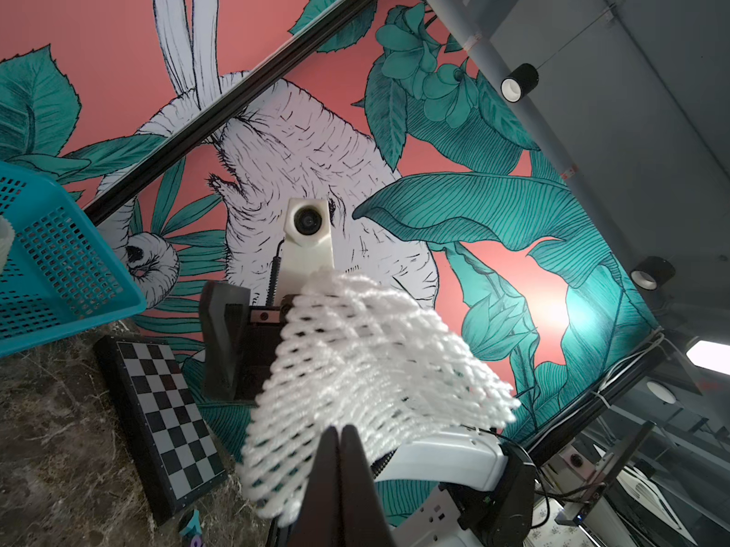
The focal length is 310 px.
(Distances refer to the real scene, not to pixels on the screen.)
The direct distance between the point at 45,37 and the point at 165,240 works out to 39 cm.
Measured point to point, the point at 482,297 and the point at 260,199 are 56 cm apart.
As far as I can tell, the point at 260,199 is 70 cm from the camera.
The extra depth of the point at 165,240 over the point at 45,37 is 32 cm.
